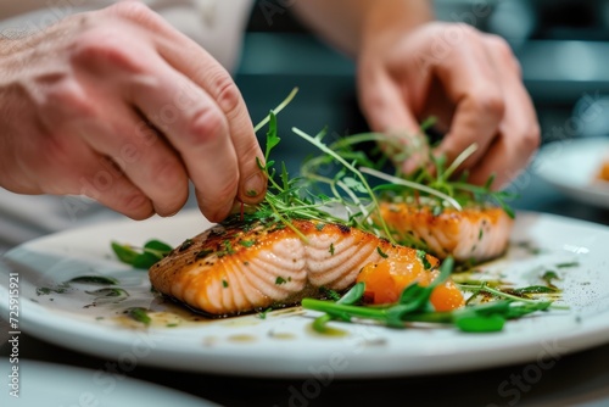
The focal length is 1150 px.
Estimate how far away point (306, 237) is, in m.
0.512
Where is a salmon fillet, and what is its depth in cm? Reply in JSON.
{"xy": [268, 265], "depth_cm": 49.9}
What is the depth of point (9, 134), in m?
0.470
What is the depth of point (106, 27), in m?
0.451
